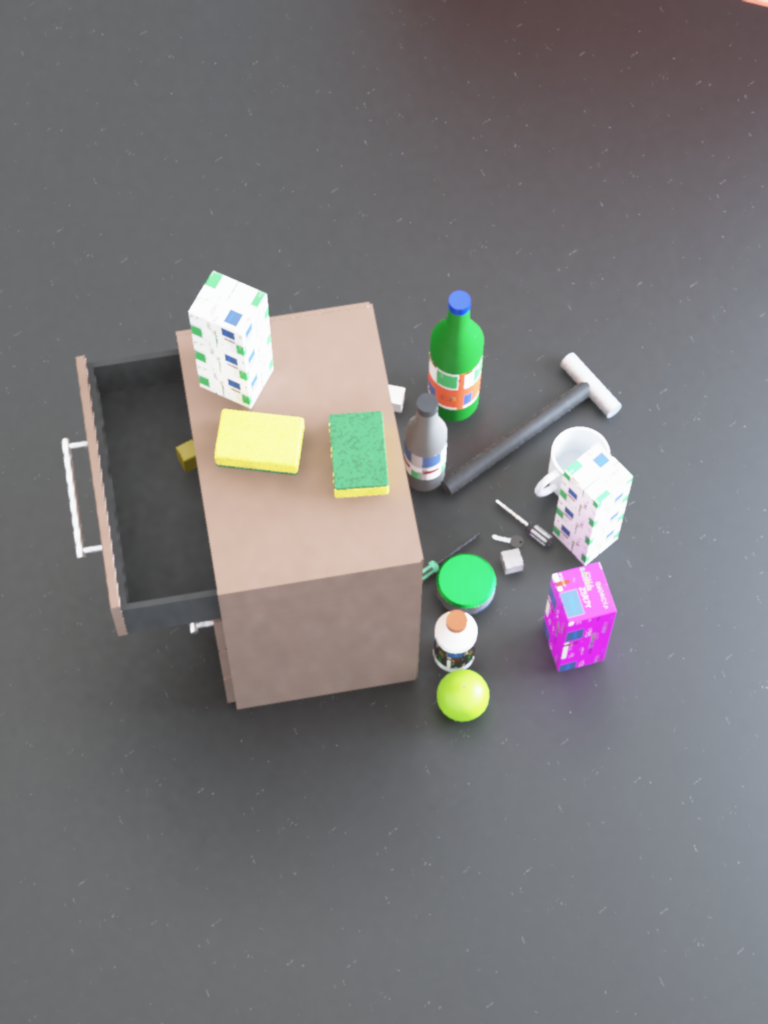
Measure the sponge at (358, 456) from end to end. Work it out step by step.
Physical size ≈ 10.8 cm
Endpoints: (355, 413), (362, 495)
Apparent size = √((362 − 355)² + (495 − 413)²) = 82 px
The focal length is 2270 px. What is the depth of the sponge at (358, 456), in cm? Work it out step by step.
Distance = focal length × physical size ÷ apparent size = 2270 × 10.8 ÷ 82 = 299.0 cm
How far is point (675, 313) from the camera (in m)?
3.46
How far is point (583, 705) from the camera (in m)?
3.21
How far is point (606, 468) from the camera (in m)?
3.12
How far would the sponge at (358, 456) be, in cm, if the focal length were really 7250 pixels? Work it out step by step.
Distance = focal length × physical size ÷ apparent size = 7250 × 10.8 ÷ 82 = 954.9 cm
